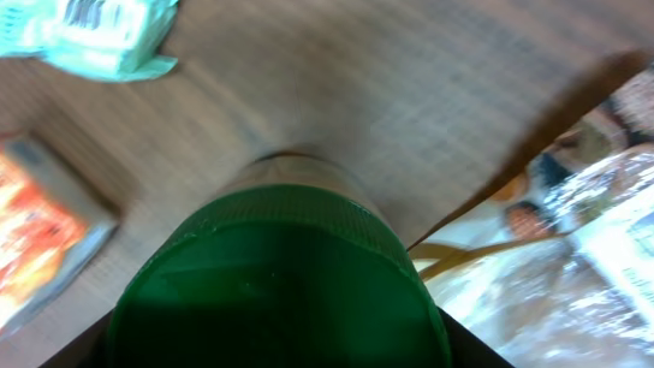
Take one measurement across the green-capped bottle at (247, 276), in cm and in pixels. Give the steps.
Physical size ≈ 4.8 cm
Edge pixels: (135, 276), (417, 276)
Size in pixels = 417 − 135 = 282 px
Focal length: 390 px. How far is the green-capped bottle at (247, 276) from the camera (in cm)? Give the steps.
Distance from the camera = focal length × physical size ÷ size in pixels = 390 × 4.8 ÷ 282 = 6.6 cm
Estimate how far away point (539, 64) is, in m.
0.134
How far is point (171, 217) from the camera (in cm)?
15.7
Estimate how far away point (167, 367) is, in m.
0.069
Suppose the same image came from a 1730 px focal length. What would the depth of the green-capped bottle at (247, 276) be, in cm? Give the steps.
Distance from the camera = focal length × physical size ÷ size in pixels = 1730 × 4.8 ÷ 282 = 29.4 cm
